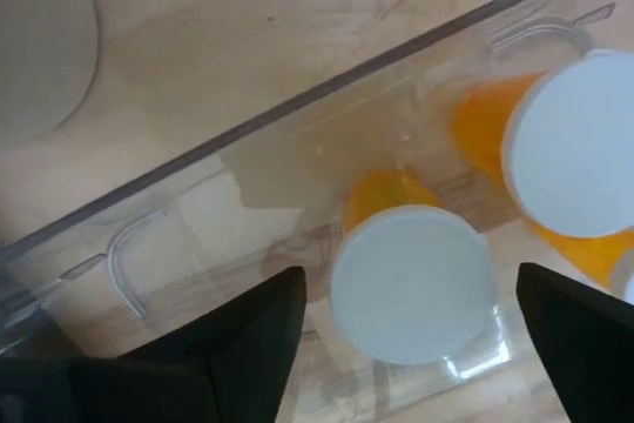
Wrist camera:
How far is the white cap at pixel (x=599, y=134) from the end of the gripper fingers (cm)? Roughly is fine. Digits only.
6
